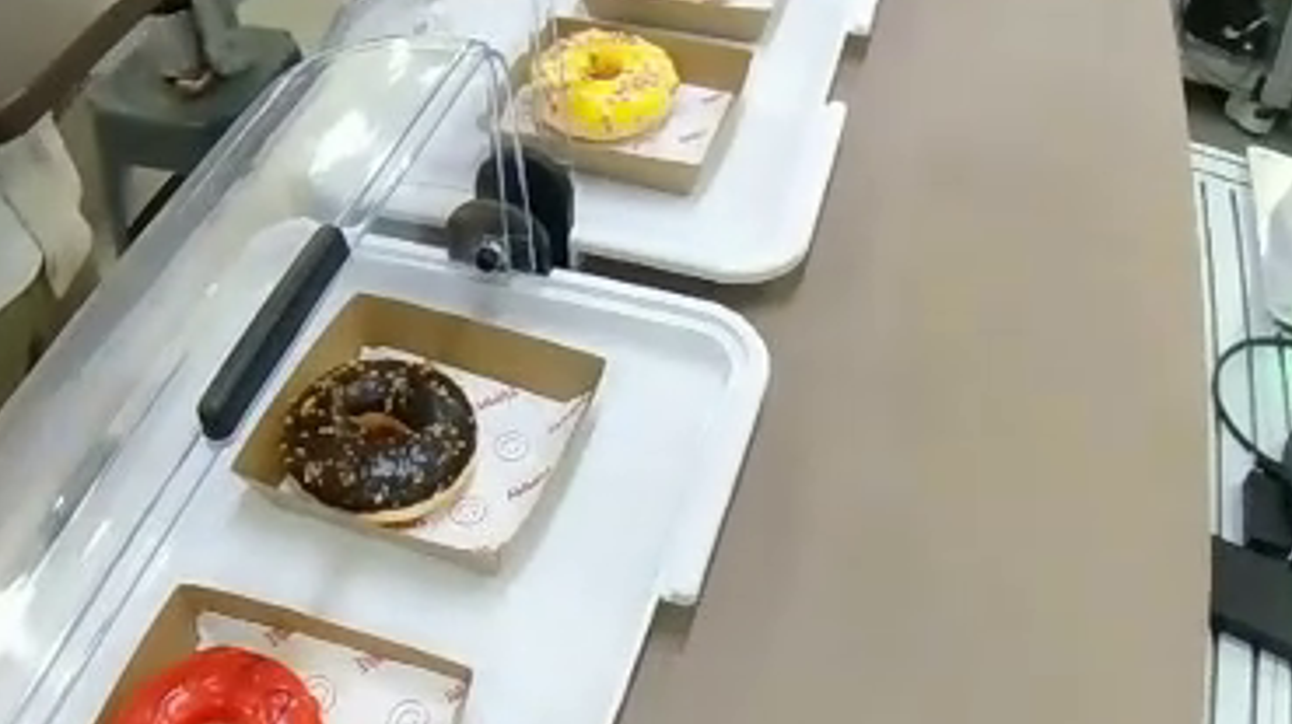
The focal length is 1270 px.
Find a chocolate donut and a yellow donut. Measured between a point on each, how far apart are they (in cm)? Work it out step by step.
Chocolate donut: at (379, 438), depth ≈ 59.5 cm
Yellow donut: at (603, 85), depth ≈ 75.1 cm
Gap in the image plane ≈ 26.3 cm
Depth gap = 75.1 - 59.5 = 15.6 cm
Total distance = sqrt(gap in the image plane^2 + depth gap^2) = sqrt(26.3^2 + 15.6^2) = 30.6 cm
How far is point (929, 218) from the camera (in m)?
0.714
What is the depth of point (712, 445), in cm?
59.6
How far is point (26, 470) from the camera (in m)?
0.417
